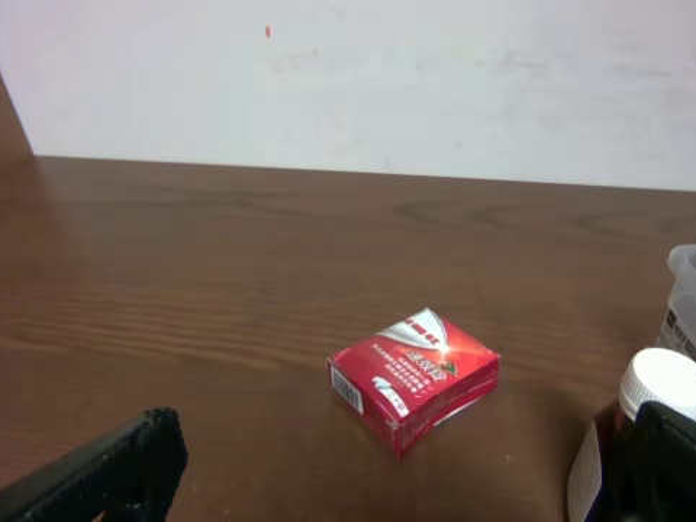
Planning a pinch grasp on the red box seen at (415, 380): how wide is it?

about 3.4 in

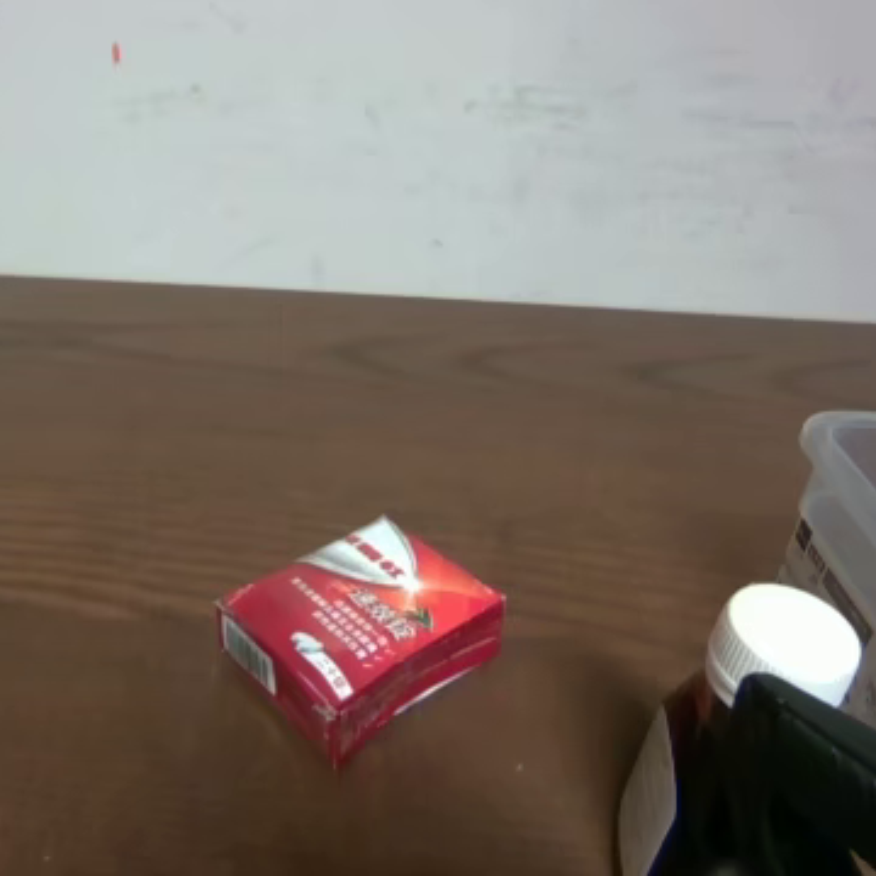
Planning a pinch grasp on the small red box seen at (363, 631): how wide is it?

about 3.3 in

